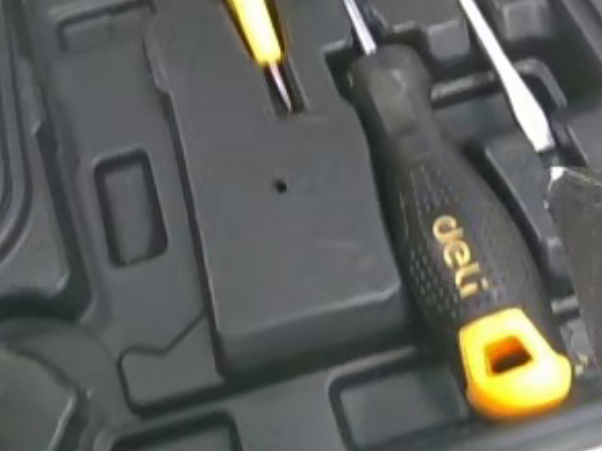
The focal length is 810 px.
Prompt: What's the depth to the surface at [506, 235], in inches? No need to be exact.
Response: ~7 inches

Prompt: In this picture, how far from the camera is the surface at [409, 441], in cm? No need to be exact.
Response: ~17 centimetres

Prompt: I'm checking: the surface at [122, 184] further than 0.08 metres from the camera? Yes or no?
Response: Yes

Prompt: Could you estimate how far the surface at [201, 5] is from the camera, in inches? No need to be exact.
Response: ~8 inches

